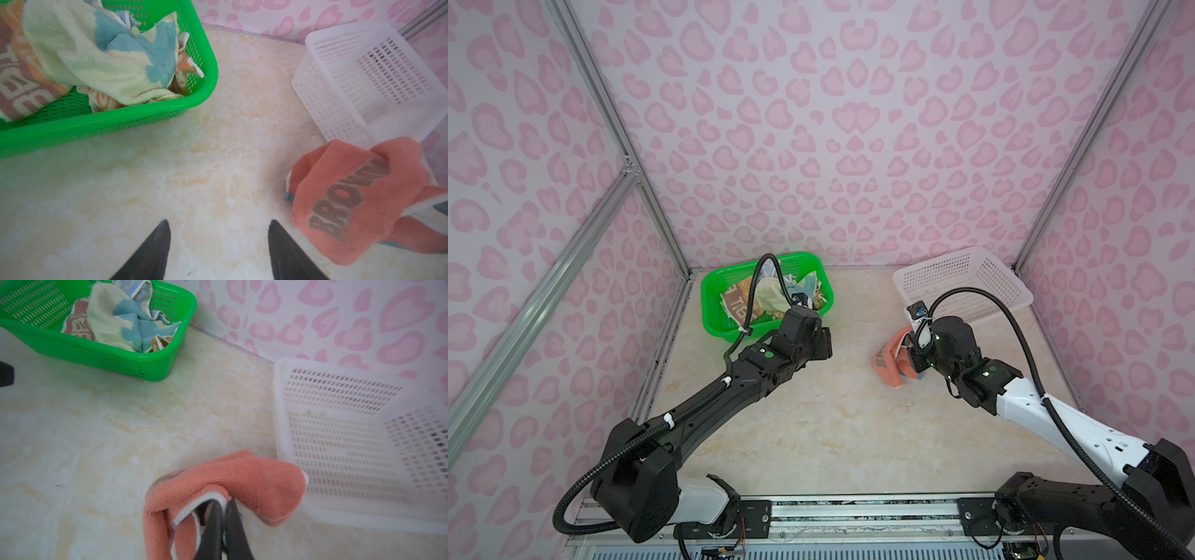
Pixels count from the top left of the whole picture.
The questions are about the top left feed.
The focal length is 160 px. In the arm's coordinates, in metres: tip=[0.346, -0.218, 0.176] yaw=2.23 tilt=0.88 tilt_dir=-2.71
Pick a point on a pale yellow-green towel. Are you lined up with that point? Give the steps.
Pale yellow-green towel: pixel (80, 55)
Going straight down, the gripper lands at: (188, 216)
Error right in the image: about -0.135 m
Error up in the image: about 0.154 m
Image right, in the arm's axes = (cos(yaw), sin(yaw)) = (cos(2.23), sin(2.23)) = (-0.612, 0.790)
Image up, in the arm's axes = (-sin(yaw), cos(yaw)) = (-0.790, -0.612)
Move = error right * image right + error up * image up = -0.135 * (-0.612, 0.790) + 0.154 * (-0.790, -0.612) = (-0.039, -0.201) m
Target = tip + move = (0.346, -0.218) + (-0.039, -0.201) = (0.307, -0.419) m
Length of the move = sqrt((-0.039)^2 + (-0.201)^2) = 0.205 m
Lined up (within 0.02 m)? 0.205 >= 0.02, so no
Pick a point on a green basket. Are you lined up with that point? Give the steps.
Green basket: pixel (109, 123)
Going straight down, the gripper lands at: (188, 216)
Error right in the image: about -0.102 m
Error up in the image: about 0.094 m
Image right, in the arm's axes = (cos(yaw), sin(yaw)) = (cos(2.23), sin(2.23)) = (-0.612, 0.790)
Image up, in the arm's axes = (-sin(yaw), cos(yaw)) = (-0.790, -0.612)
Move = error right * image right + error up * image up = -0.102 * (-0.612, 0.790) + 0.094 * (-0.790, -0.612) = (-0.012, -0.138) m
Target = tip + move = (0.346, -0.218) + (-0.012, -0.138) = (0.334, -0.356) m
Length of the move = sqrt((-0.012)^2 + (-0.138)^2) = 0.139 m
Lined up (within 0.02 m)? 0.139 >= 0.02, so no
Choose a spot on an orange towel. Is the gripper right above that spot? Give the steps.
Orange towel: pixel (183, 68)
Going straight down, the gripper lands at: (188, 216)
Error right in the image: about -0.027 m
Error up in the image: about 0.188 m
Image right, in the arm's axes = (cos(yaw), sin(yaw)) = (cos(2.23), sin(2.23)) = (-0.612, 0.790)
Image up, in the arm's axes = (-sin(yaw), cos(yaw)) = (-0.790, -0.612)
Move = error right * image right + error up * image up = -0.027 * (-0.612, 0.790) + 0.188 * (-0.790, -0.612) = (-0.132, -0.136) m
Target = tip + move = (0.346, -0.218) + (-0.132, -0.136) = (0.214, -0.354) m
Length of the move = sqrt((-0.132)^2 + (-0.136)^2) = 0.190 m
Lined up (within 0.02 m)? 0.190 >= 0.02, so no
